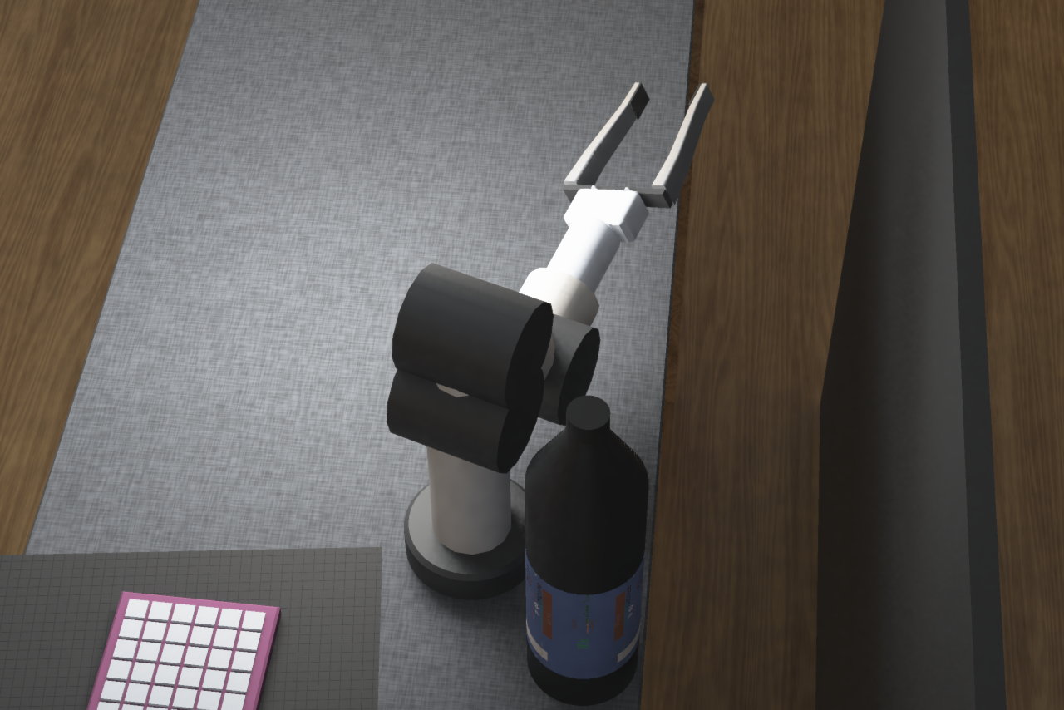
(1) Distance of the bottle at [584, 558] from the lens? In m, please. Just the number.
Solution: 1.45
(2) Please give distance of the bottle at [584, 558] from pixel [595, 534]. In m, please. Just the number.
Solution: 0.03
(3) Camera-to-pixel [588, 684] range? In m, please. Just the number.
Solution: 1.58
